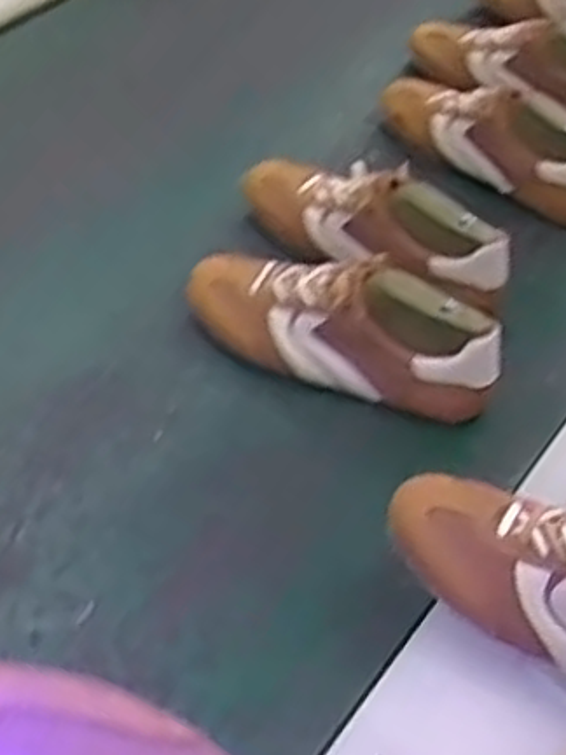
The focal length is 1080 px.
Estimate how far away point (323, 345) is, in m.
0.872
